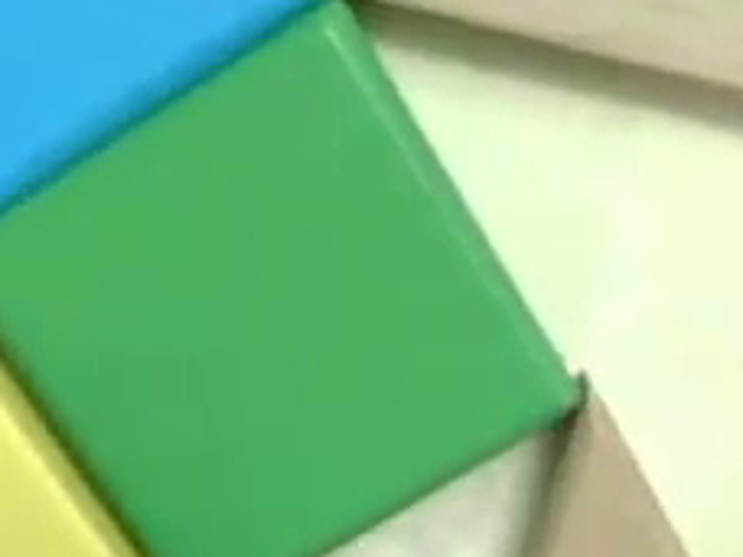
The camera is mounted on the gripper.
How wide is the green square, so I know how far to open the claw in millimeters? Number only. 41
What's the distance to the green square from the camera position in millimeters? Number only. 128
